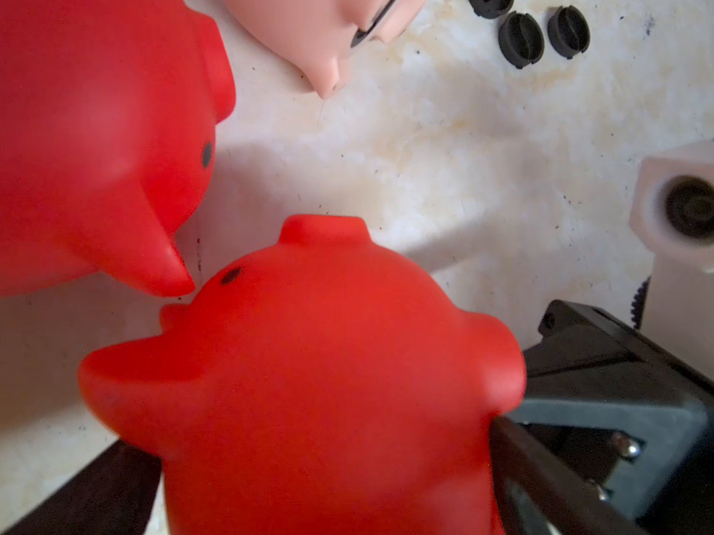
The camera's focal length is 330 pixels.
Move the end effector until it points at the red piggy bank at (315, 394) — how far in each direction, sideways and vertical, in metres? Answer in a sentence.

Shift 0.001 meters to the left and 0.028 meters up.

